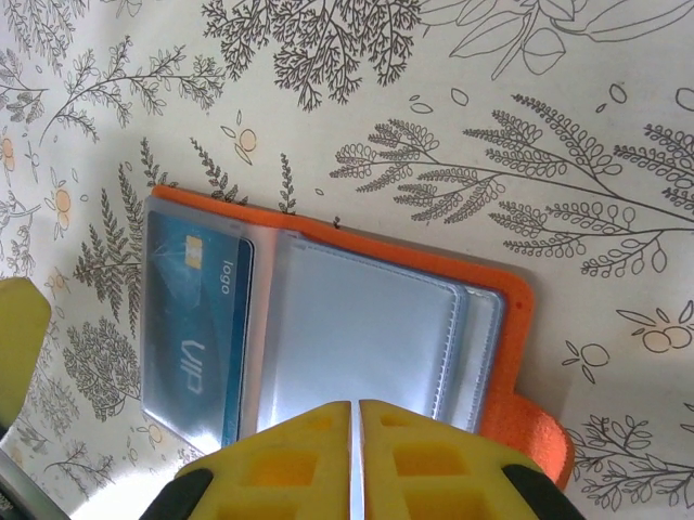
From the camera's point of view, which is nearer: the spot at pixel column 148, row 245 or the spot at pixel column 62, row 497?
That's the spot at pixel column 148, row 245.
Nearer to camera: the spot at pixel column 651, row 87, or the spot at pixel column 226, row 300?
The spot at pixel column 651, row 87 is closer to the camera.
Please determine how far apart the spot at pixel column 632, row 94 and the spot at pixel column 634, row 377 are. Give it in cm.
It comes to 6 centimeters.
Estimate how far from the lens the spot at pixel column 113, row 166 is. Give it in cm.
About 18 centimeters from the camera.
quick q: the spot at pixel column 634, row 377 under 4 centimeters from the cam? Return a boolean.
false
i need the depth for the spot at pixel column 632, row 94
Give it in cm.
Estimated at 9 centimeters.
